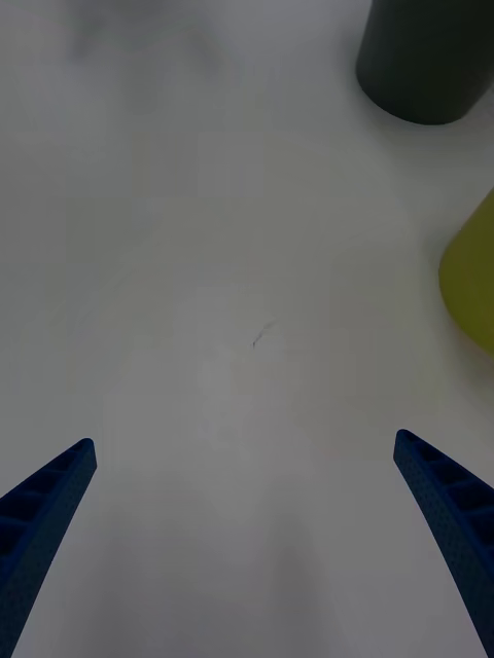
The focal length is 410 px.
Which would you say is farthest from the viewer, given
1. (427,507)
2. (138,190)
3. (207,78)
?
(207,78)

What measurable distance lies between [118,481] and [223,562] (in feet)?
0.318

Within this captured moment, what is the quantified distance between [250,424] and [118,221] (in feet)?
0.749

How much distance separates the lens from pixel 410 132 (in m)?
0.484

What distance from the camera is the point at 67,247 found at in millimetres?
372

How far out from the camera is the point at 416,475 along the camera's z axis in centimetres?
14.3

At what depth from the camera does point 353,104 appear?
1.602ft

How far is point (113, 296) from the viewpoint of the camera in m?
0.359

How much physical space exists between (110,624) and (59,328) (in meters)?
0.224

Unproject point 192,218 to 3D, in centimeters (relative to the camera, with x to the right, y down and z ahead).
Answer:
(-4.9, -11.3, 40.1)

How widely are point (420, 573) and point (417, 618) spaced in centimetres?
3.0

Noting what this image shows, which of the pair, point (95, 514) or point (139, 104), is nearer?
point (95, 514)

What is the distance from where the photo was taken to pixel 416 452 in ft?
0.479

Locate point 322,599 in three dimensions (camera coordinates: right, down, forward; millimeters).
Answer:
(57, 193, 288)

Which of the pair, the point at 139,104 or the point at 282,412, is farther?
the point at 139,104

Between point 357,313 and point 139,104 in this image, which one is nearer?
point 357,313

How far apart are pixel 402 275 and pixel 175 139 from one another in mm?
279

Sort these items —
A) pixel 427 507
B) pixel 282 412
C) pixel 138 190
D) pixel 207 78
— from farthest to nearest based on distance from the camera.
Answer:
pixel 207 78, pixel 138 190, pixel 282 412, pixel 427 507

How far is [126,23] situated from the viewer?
48.8 cm

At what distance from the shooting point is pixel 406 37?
41.2 centimetres

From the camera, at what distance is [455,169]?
46.7 cm

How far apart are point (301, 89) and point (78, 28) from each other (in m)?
0.275

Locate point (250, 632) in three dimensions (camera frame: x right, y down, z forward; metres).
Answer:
(0.005, 0.207, 0.275)
